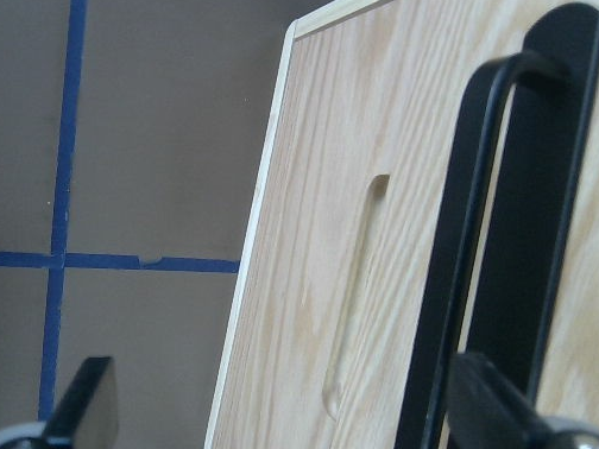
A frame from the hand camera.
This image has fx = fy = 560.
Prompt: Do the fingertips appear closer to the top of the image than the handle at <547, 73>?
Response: No.

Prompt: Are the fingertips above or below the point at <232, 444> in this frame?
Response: Above.

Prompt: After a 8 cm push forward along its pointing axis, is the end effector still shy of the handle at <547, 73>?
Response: No.

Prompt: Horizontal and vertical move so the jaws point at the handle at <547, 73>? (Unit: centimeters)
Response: Right by 8.4 cm / up by 8.6 cm.

